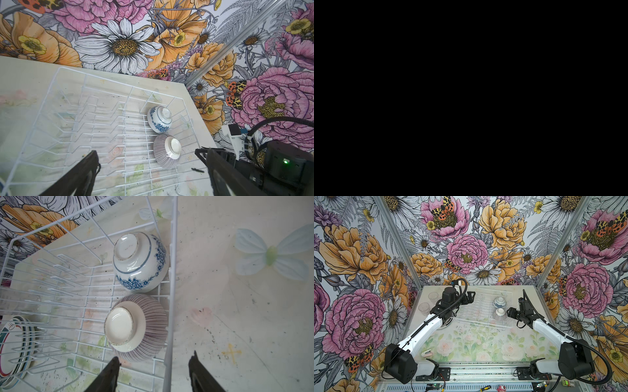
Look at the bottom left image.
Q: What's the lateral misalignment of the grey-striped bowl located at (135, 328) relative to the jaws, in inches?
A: 0.9 in to the left, more or less.
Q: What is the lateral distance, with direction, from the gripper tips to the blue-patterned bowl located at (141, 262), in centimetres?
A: Just about 1.8 cm to the left.
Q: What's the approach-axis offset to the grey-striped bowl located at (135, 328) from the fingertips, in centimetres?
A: Still 5.6 cm.
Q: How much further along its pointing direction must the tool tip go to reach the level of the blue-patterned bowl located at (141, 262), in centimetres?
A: 11.7 cm or so.
